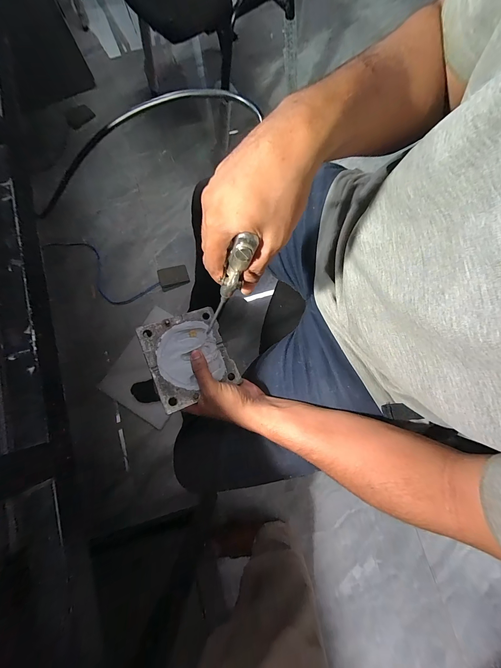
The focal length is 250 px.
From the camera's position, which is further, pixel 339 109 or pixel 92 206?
pixel 92 206

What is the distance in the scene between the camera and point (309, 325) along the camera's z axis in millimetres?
392

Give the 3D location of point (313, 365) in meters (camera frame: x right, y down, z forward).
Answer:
(0.089, 0.044, 0.361)

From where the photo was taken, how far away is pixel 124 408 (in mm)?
869

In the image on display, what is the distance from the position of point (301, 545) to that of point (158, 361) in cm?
80.3

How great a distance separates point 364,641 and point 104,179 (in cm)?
178.9

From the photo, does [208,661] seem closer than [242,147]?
No

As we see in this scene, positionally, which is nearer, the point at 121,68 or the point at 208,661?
the point at 208,661

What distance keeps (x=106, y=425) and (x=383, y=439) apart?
84.5 centimetres

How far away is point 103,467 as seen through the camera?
29.77 inches

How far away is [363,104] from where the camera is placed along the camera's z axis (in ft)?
0.63

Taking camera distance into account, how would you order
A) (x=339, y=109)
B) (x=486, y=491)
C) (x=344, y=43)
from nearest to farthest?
(x=339, y=109) < (x=486, y=491) < (x=344, y=43)

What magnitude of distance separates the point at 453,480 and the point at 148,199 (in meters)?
1.23

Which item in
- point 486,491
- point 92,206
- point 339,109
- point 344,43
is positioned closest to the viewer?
point 339,109

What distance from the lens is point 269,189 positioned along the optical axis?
7.26 inches

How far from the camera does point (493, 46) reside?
0.18m

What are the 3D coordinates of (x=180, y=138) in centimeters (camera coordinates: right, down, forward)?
(-28.9, -80.3, 104.7)

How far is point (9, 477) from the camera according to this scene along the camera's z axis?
653 mm

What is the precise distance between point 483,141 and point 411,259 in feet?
0.28

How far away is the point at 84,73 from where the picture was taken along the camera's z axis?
3.556 ft

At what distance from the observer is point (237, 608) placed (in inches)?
16.89

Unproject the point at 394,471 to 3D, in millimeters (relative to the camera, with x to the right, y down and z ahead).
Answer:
(146, 140, 259)

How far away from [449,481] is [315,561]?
30.33 inches
